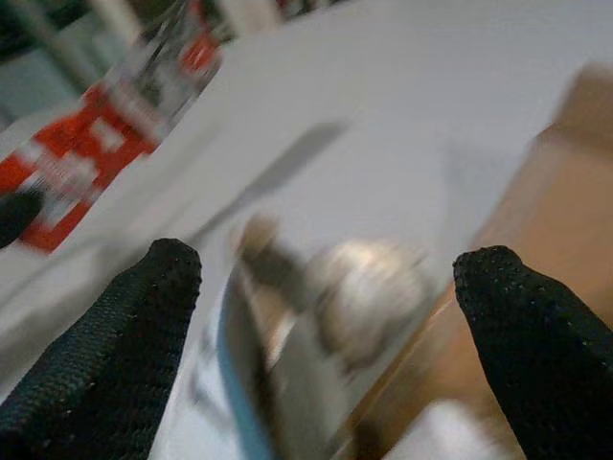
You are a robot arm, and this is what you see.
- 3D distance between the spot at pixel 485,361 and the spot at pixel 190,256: 7.3 cm
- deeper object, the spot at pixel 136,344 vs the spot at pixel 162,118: the spot at pixel 162,118
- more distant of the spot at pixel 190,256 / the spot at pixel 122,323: the spot at pixel 190,256
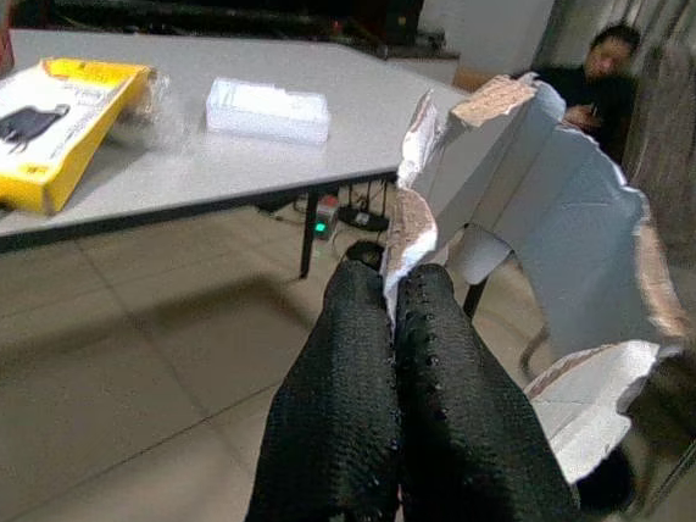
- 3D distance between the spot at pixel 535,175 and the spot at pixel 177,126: 42.7 cm
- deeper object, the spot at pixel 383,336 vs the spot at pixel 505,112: the spot at pixel 505,112
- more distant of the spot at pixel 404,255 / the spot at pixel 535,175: the spot at pixel 535,175
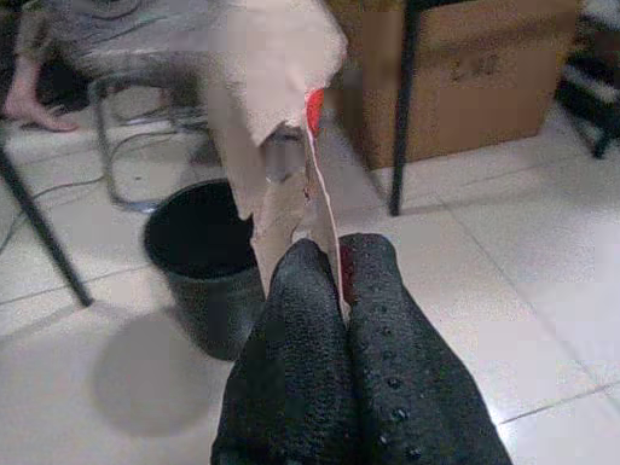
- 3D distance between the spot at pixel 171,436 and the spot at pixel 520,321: 64.6 cm
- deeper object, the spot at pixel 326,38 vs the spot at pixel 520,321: the spot at pixel 520,321
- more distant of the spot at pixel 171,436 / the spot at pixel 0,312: the spot at pixel 0,312
